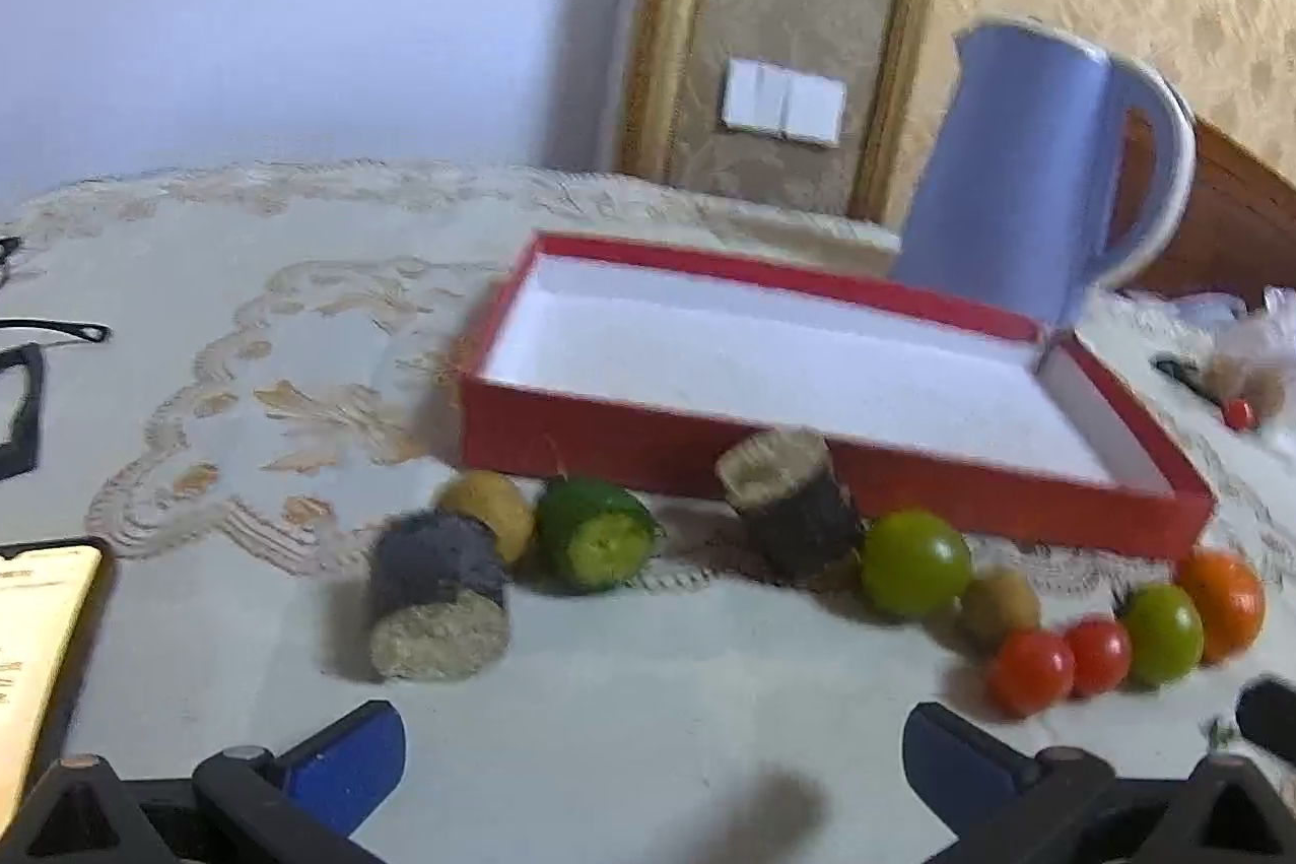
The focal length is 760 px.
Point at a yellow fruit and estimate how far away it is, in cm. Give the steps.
Position in the image: (487, 497)
Edges: (455, 479), (529, 540)
Apparent span = √((529 - 455)² + (540 - 479)²) = 96 px
Actual span ≈ 2.7 cm
Depth = focal length · actual span / apparent span = 760 · 2.7 / 96 = 21.4 cm
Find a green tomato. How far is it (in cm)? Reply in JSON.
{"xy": [916, 561], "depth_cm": 21.3}
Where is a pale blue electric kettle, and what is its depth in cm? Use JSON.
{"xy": [1007, 226], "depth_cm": 45.1}
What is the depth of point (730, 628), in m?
0.212
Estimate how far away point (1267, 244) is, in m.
1.229
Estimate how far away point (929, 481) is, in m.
0.253
